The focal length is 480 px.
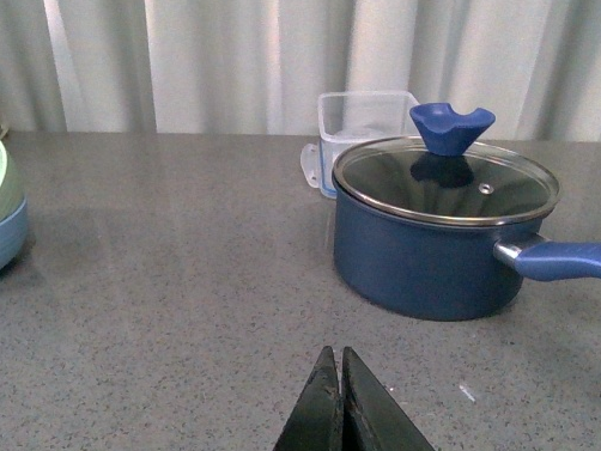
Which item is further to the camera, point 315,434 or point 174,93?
point 174,93

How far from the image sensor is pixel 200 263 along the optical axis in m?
0.429

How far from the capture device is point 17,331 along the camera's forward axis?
341 millimetres

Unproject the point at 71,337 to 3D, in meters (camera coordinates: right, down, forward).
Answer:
(-0.167, 0.082, 0.337)

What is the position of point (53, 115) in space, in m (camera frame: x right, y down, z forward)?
(-0.411, -0.183, 0.786)

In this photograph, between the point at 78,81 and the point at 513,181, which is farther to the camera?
the point at 78,81

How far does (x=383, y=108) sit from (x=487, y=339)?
47.1 centimetres

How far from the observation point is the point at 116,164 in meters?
0.652

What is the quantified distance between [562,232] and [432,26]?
373 millimetres

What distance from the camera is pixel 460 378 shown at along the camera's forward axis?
0.310m

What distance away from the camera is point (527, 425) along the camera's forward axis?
0.278 meters

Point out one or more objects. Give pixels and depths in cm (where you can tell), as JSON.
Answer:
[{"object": "glass lid", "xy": [447, 182]}, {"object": "dark navy pot", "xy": [441, 241], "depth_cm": 32.3}]

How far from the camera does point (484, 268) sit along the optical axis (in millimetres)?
333

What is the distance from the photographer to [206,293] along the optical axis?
15.26 inches

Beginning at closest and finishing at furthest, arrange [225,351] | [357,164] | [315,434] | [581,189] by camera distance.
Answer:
1. [315,434]
2. [225,351]
3. [357,164]
4. [581,189]

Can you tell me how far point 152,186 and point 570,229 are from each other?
47.5 centimetres

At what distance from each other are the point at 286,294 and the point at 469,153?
19.3 cm

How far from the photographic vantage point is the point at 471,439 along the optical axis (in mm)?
268
